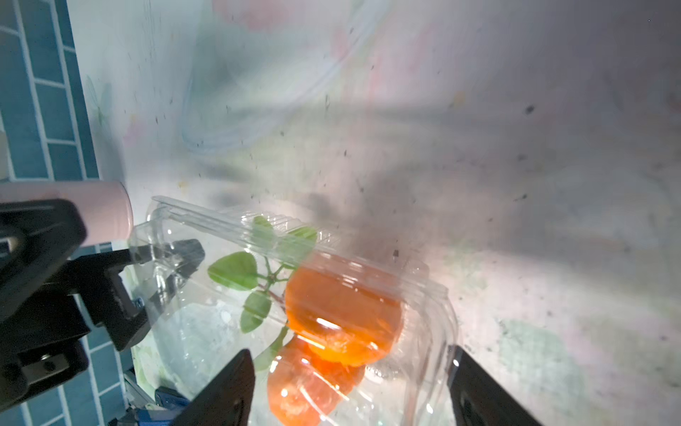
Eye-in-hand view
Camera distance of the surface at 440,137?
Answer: That's 13.6 centimetres.
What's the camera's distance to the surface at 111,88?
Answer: Roughly 35.4 centimetres.
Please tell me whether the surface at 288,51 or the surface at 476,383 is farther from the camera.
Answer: That's the surface at 288,51.
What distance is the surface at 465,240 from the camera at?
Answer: It's 13.7 centimetres away.
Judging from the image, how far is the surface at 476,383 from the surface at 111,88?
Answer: I'd say 52.7 centimetres.
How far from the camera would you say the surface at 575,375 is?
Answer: 11.9 centimetres, roughly.
